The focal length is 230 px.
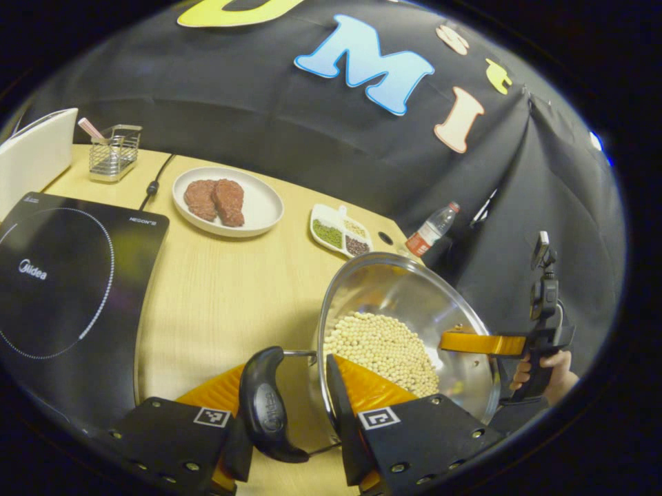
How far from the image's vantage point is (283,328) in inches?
10.19

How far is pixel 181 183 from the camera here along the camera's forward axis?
314 mm

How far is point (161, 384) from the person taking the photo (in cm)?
12.0

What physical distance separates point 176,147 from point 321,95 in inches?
15.68

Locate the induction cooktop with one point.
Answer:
(63, 289)

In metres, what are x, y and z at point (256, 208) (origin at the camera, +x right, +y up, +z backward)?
(-0.142, 0.088, -0.400)

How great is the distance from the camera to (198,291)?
227 mm

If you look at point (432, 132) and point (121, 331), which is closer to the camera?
point (121, 331)

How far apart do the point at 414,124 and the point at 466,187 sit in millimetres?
425

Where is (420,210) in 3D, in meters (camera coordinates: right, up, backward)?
(0.371, 0.172, -0.836)

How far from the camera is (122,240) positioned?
0.157 m

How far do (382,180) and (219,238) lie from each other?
566mm

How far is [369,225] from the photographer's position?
2.187 ft

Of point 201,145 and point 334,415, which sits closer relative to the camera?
point 334,415

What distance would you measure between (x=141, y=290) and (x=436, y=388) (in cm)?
34.4

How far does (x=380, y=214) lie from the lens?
2.634 ft

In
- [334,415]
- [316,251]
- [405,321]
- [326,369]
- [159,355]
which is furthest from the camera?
[316,251]

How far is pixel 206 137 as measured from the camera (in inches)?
16.45
